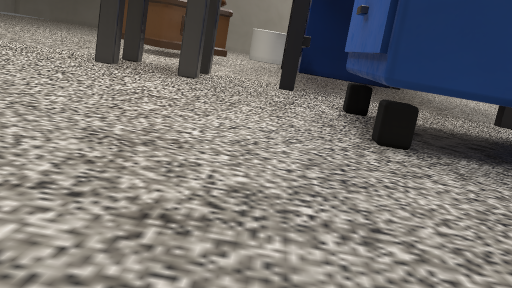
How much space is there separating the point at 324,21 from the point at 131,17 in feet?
6.43

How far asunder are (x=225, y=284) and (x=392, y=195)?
1.156 ft

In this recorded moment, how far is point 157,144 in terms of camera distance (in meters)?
0.67

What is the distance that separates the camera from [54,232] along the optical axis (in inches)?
13.77

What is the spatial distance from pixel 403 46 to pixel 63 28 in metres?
4.29

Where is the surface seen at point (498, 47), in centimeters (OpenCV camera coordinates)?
(45.2, -18.0, 90.2)

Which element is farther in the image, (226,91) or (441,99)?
(441,99)

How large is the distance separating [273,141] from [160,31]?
216.0cm

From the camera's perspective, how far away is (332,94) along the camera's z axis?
2120 mm

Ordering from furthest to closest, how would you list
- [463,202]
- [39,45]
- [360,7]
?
[39,45] > [360,7] > [463,202]

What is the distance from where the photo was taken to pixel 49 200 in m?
0.41

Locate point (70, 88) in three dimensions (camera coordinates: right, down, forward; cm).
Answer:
(-39.3, -11.8, 102.6)

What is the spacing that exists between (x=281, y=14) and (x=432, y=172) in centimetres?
662.6

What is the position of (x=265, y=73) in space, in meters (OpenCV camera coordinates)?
(0.056, -0.416, 2.854)

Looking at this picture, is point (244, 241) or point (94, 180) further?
point (94, 180)

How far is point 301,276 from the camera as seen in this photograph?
0.35 m

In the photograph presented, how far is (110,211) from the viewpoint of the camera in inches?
15.97

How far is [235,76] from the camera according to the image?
2196 millimetres

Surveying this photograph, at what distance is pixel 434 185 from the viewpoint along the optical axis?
0.71 m

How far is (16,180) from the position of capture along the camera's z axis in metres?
0.44

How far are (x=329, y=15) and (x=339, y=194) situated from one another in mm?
3215

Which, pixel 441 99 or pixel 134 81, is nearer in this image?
pixel 134 81

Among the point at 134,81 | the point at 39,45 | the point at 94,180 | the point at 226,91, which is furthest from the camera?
the point at 39,45
